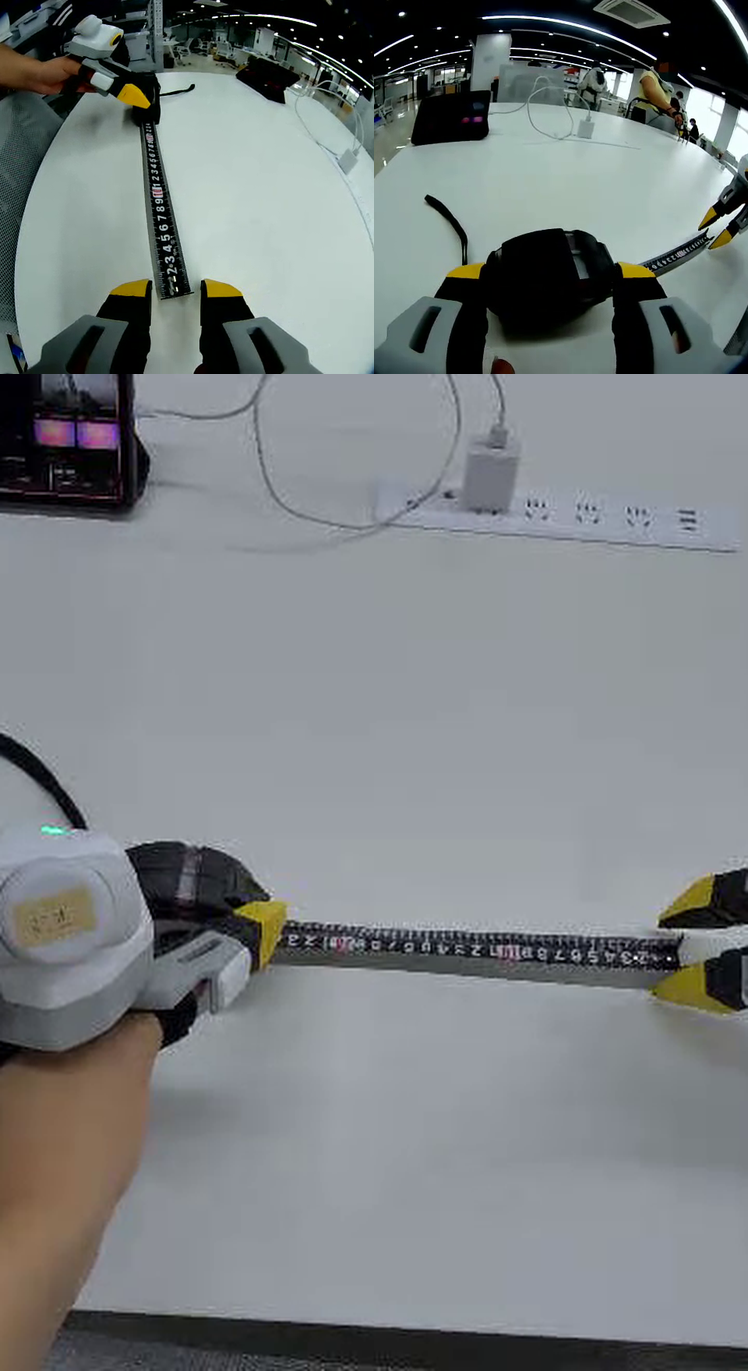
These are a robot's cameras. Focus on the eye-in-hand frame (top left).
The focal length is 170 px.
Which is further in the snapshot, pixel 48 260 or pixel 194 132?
pixel 194 132

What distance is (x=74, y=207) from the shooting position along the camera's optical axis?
0.160 meters

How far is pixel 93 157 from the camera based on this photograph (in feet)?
0.689

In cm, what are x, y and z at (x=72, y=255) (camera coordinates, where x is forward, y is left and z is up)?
(12.7, 11.6, -6.9)

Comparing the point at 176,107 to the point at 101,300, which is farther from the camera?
the point at 176,107

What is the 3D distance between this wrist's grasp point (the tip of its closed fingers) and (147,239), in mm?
48

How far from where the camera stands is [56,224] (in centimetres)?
14.5

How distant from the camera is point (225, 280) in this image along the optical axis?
131 millimetres

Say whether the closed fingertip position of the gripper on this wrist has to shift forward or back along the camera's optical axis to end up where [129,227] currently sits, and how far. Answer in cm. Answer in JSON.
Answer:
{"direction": "forward", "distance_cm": 3.3}

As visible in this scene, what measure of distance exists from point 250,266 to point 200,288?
54mm

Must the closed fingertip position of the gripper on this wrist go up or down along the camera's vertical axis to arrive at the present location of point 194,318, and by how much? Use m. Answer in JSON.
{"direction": "down", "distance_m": 0.041}

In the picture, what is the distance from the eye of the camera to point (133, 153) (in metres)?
0.217

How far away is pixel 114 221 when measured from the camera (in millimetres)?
156

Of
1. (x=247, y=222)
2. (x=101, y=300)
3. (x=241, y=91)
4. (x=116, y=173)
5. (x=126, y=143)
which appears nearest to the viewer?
(x=101, y=300)

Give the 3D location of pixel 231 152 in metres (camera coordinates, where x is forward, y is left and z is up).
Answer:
(0.231, -0.064, 0.051)

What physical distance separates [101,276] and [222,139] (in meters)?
0.243

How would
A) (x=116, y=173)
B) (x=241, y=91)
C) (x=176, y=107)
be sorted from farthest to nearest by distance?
(x=241, y=91) → (x=176, y=107) → (x=116, y=173)

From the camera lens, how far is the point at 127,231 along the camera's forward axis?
15.2 centimetres

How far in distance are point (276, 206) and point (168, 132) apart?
19.1 cm

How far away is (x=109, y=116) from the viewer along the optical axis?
0.288 metres

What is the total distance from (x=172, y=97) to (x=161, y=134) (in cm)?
15.4

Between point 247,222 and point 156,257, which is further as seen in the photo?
point 247,222

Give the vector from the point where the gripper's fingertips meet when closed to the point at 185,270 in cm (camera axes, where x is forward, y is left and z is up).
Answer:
(0.4, -0.3, 0.0)

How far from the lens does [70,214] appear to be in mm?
154

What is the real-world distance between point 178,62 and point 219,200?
14.243 ft

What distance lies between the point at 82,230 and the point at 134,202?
67 mm

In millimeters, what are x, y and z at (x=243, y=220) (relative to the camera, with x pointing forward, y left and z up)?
(168, -61, -36)
